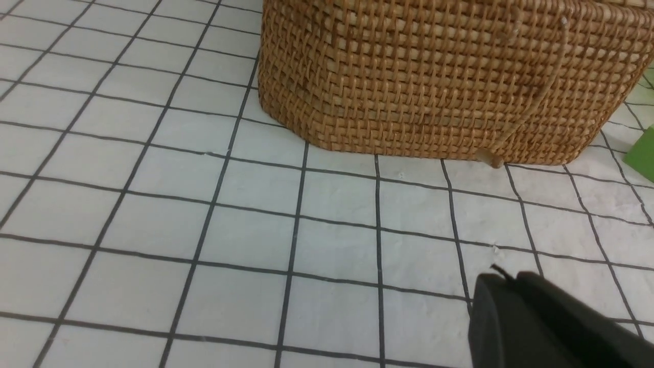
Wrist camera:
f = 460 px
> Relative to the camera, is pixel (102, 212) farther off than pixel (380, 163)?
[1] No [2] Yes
[1] No
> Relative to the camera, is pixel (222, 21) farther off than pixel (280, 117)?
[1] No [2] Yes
[2] Yes
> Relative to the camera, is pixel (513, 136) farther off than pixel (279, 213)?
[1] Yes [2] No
[1] Yes
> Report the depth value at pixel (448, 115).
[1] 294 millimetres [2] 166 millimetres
[1] 294 millimetres
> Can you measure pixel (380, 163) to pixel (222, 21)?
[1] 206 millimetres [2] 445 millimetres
[1] 206 millimetres
